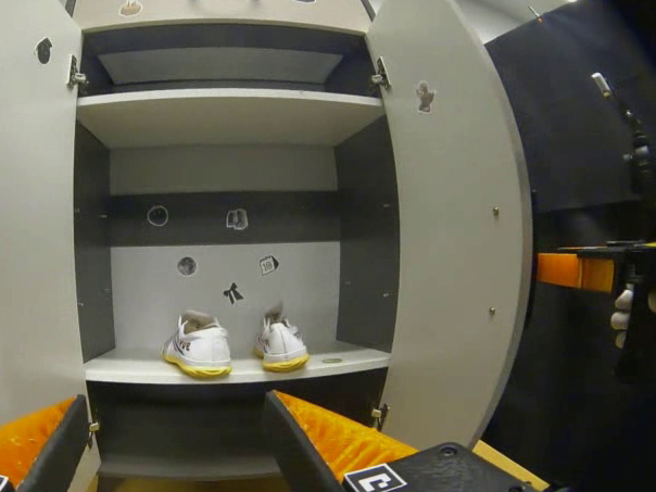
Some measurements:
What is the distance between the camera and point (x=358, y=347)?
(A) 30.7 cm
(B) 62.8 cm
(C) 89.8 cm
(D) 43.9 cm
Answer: B
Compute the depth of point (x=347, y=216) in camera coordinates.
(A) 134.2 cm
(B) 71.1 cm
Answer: B
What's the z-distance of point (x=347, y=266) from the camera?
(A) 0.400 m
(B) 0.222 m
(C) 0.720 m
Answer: C
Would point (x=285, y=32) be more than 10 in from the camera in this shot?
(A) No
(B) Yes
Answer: B
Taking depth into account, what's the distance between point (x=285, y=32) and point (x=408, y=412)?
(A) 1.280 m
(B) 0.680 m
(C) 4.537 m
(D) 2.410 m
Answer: B
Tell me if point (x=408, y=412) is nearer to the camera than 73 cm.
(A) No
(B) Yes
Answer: B
